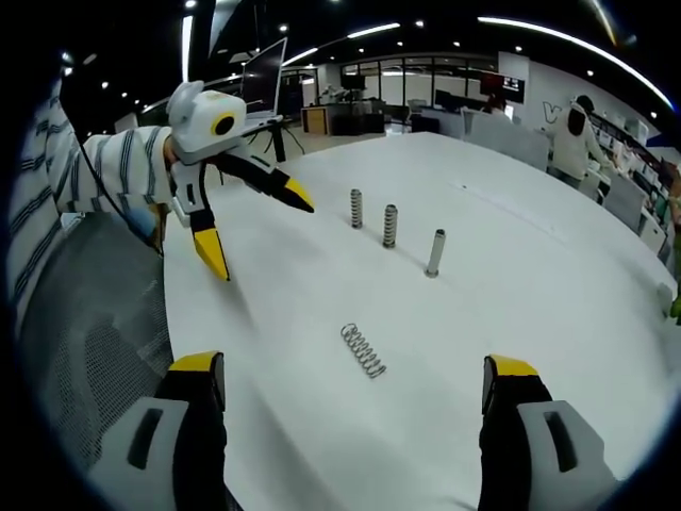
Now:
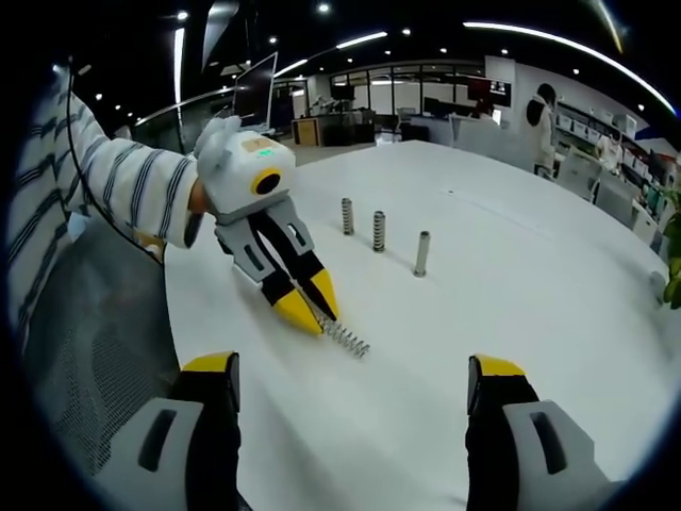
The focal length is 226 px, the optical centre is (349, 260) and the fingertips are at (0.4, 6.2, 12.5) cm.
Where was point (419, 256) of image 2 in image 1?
[433, 255]
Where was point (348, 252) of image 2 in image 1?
[356, 247]
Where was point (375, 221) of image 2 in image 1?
[386, 216]
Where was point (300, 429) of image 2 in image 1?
[292, 429]
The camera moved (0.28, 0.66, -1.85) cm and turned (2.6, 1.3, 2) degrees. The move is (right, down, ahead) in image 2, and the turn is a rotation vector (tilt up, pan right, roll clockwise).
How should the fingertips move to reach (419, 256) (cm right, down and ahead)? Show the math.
Match in image 1: (433, 255)
Lens distortion: small
With the camera's turn undone = (433, 255) rotated by (-2.6, -1.3, -2) degrees = (427, 262)
Shift in x = 427 - 419 = 8 px, too small to triangulate
Depth by eye ≈ 25.5 cm
Right of the camera ≈ 8.2 cm
Down from the camera ≈ -0.5 cm
From the fingertips = (right, down, depth) - fingertips = (8.2, -0.5, 25.5) - (0.4, 6.2, 12.5) = (7.8, -6.7, 13.0) cm
Between the fingers? no
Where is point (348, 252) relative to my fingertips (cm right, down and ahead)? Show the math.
Match in image 1: (356, 247)
Lens distortion: small
With the camera's turn undone = (356, 247) rotated by (-2.6, -1.3, -2) degrees = (351, 257)
Shift in y = 257 - 252 = 5 px, too small to triangulate
Depth by eye ≈ 31.5 cm
Right of the camera = (x - centre x) · depth / focal length = (348 - 349) · 31.5 / 226 = -0.1 cm
Down from the camera = (y - centre y) · depth / focal length = (252 - 260) · 31.5 / 226 = -1.1 cm
From the fingertips = (right, down, depth) - fingertips = (-0.1, -1.1, 31.5) - (0.4, 6.2, 12.5) = (-0.5, -7.3, 19.0) cm
Between the fingers? no
